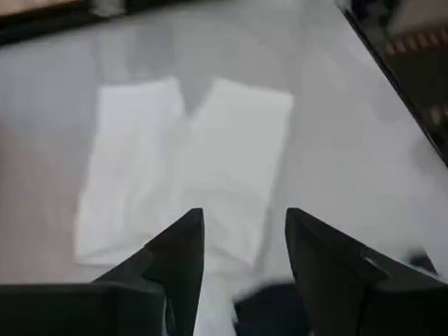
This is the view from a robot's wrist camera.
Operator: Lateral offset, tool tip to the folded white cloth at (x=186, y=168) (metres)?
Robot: Left 0.056 meters
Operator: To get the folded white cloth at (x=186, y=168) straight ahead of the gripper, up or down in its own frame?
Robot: Down
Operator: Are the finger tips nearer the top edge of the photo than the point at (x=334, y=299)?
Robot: Yes
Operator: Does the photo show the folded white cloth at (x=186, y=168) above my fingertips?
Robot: Yes
